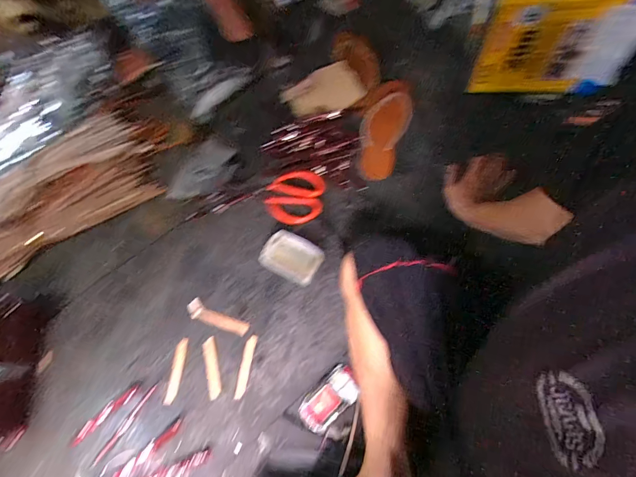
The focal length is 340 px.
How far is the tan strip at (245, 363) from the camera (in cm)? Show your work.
Opposite edges: (252, 335), (237, 400)
Real span ≈ 12.2 cm
Span in the image = √((252 - 237)² + (400 - 335)²) = 67 px
Depth = focal length · real span / span in the image = 340 · 12.2 / 67 = 61.9 cm
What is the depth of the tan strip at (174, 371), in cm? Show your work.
Opposite edges: (184, 337), (168, 404)
Real span ≈ 12.7 cm
Span in the image = √((184 - 168)² + (404 - 337)²) = 69 px
Depth = focal length · real span / span in the image = 340 · 12.7 / 69 = 62.6 cm
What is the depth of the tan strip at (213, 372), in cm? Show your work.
Opposite edges: (207, 338), (216, 398)
Real span ≈ 11.0 cm
Span in the image = √((216 - 207)² + (398 - 338)²) = 61 px
Depth = focal length · real span / span in the image = 340 · 11.0 / 61 = 61.3 cm
